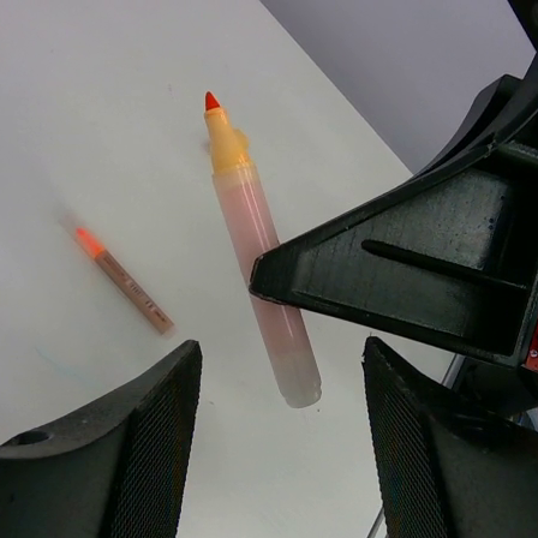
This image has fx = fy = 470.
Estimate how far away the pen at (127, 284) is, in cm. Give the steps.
Physical size ≈ 10.2 cm
Edges: (76, 228), (168, 329)
Size in the image = √((168 − 76)² + (329 − 228)²) = 137 px
Depth = focal length × physical size / size in the image = 470 × 10.2 / 137 = 35.0 cm
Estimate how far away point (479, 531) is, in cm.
6.3
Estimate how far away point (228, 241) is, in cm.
43.1
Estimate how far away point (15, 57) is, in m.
0.40
